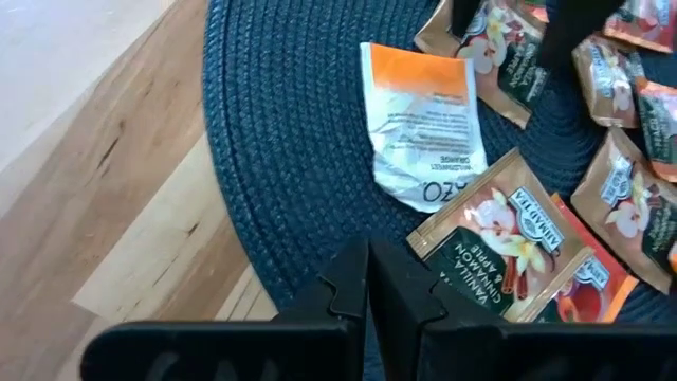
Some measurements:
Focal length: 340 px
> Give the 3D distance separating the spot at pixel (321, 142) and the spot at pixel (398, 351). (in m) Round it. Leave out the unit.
0.10
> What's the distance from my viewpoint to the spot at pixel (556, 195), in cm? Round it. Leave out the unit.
17
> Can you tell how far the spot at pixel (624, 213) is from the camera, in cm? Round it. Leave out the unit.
19
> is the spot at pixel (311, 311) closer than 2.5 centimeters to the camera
no
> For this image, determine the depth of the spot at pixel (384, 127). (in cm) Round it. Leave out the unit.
15
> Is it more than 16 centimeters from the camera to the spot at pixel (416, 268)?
no
